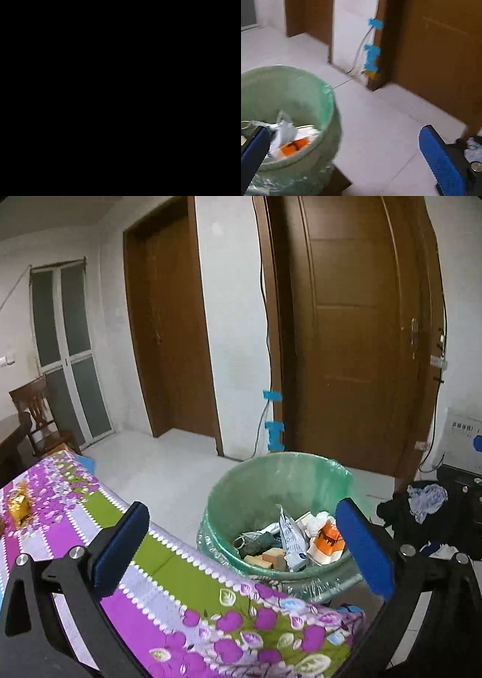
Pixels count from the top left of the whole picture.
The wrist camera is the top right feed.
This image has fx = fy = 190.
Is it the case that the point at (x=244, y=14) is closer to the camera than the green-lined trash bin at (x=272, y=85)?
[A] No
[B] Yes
[A] No
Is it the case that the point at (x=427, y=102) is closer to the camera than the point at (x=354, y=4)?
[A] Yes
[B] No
[B] No
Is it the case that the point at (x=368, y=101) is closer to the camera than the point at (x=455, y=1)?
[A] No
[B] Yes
[A] No
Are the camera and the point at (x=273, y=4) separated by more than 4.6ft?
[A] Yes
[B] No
[A] Yes
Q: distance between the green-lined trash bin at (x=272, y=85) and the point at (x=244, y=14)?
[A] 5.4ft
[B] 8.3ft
[B] 8.3ft
